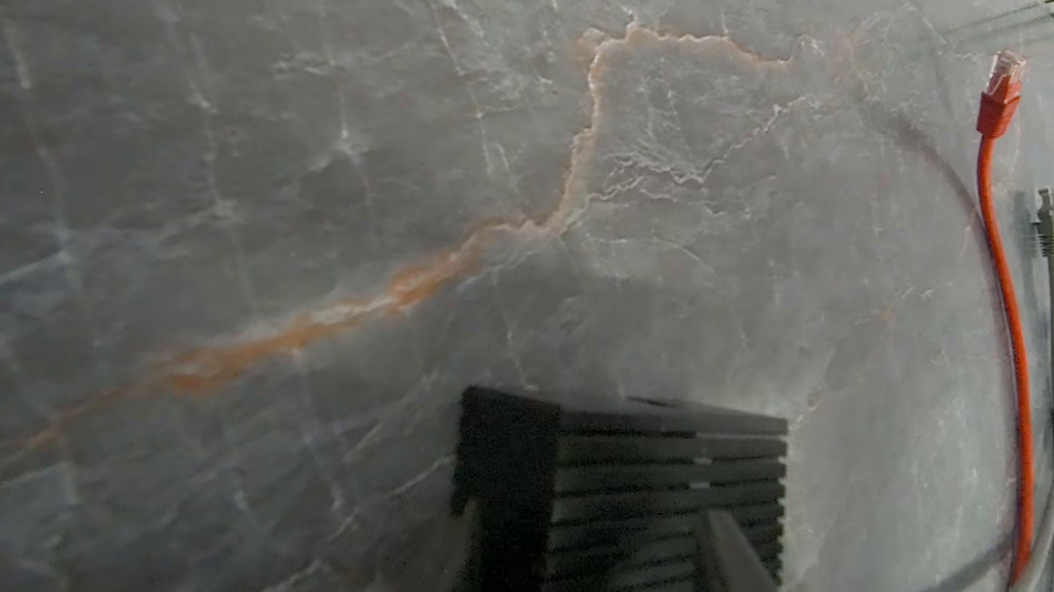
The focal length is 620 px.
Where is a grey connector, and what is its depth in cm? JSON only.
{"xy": [1047, 222], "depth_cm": 39.7}
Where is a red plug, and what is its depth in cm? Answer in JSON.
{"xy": [998, 108], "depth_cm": 29.1}
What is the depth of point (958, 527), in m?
0.262
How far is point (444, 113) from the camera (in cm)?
11.7
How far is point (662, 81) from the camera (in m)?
0.162
